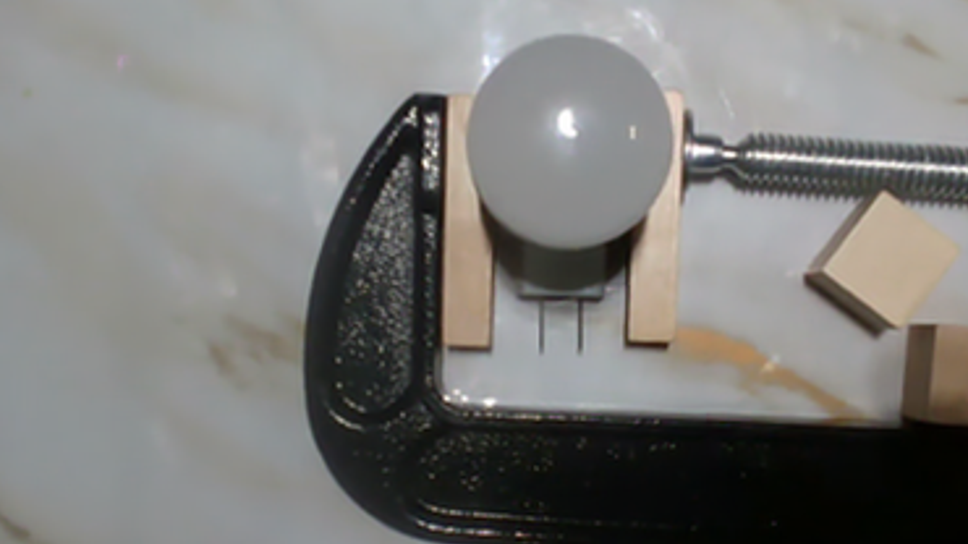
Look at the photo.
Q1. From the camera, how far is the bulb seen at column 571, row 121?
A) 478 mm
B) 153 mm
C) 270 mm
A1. C)

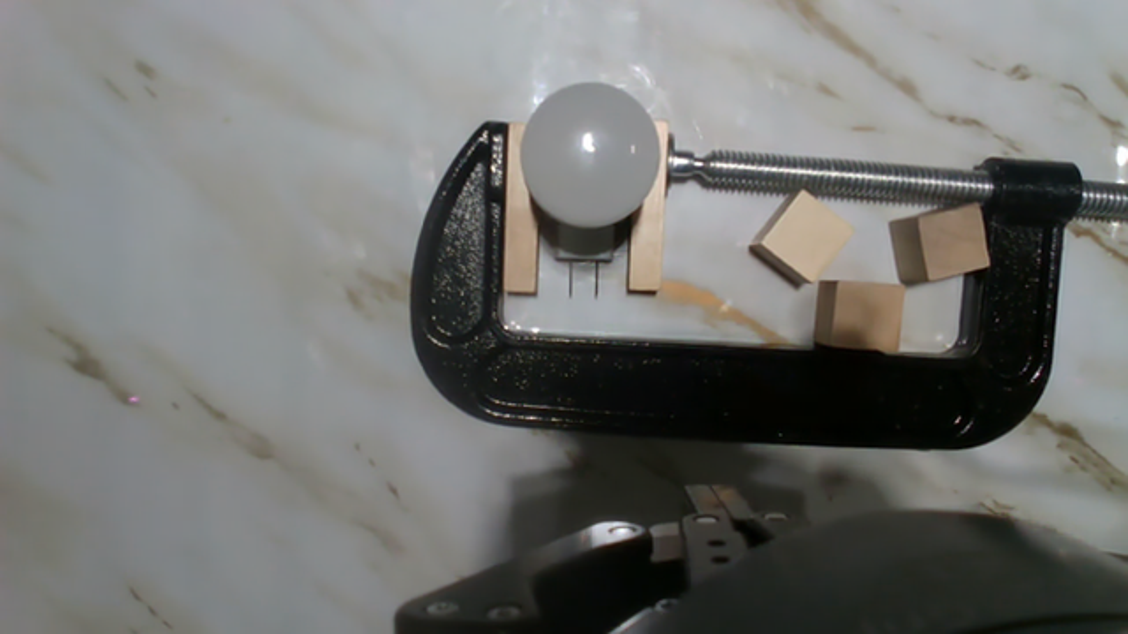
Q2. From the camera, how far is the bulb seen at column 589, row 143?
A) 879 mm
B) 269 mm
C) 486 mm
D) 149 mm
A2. B)

